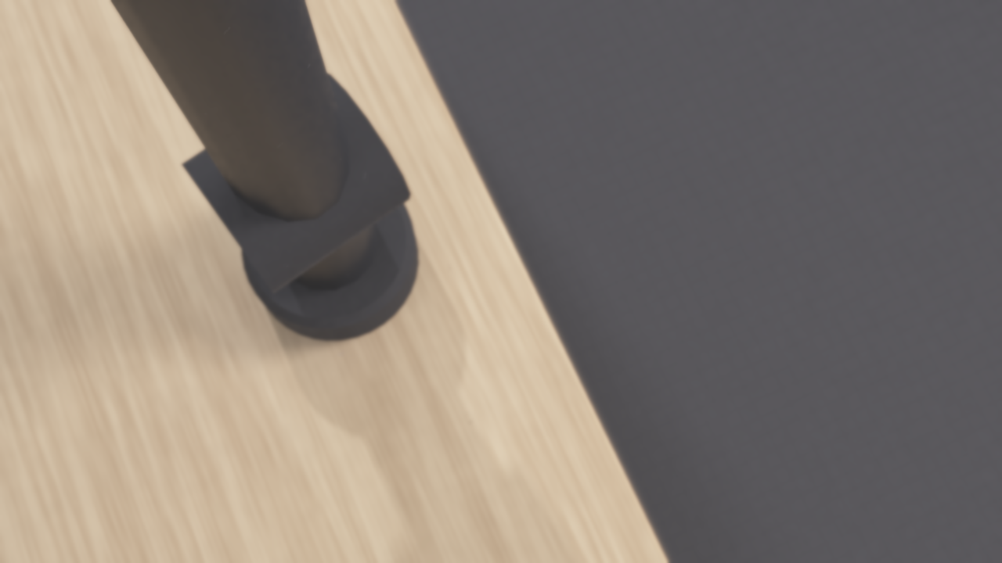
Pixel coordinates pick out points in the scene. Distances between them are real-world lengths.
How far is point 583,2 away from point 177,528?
1161mm

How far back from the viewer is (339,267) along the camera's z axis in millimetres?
539

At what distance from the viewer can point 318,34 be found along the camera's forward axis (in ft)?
2.114

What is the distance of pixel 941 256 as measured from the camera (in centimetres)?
148.3

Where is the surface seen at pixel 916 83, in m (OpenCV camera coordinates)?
(0.549, -0.262, 1.549)

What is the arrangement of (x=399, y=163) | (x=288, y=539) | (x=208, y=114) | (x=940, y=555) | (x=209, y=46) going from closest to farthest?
1. (x=209, y=46)
2. (x=208, y=114)
3. (x=288, y=539)
4. (x=399, y=163)
5. (x=940, y=555)

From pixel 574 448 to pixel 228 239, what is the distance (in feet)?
0.687

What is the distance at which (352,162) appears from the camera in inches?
18.47

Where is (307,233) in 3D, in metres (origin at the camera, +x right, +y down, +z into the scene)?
(-0.078, -0.019, 0.472)

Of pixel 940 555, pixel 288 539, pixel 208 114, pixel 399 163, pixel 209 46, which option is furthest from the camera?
pixel 940 555

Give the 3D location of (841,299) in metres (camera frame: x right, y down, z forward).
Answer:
(0.427, 0.022, 1.469)

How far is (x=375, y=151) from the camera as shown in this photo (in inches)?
18.55

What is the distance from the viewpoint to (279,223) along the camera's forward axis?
0.464m

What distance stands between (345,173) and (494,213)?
0.162 metres

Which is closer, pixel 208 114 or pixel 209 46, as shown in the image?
pixel 209 46

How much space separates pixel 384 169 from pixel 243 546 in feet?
0.696

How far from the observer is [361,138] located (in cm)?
46.9

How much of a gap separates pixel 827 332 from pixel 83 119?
1050 mm

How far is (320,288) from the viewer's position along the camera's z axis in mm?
564

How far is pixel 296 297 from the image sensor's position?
567mm

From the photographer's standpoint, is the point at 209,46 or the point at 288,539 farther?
the point at 288,539

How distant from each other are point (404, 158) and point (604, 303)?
2.853 feet
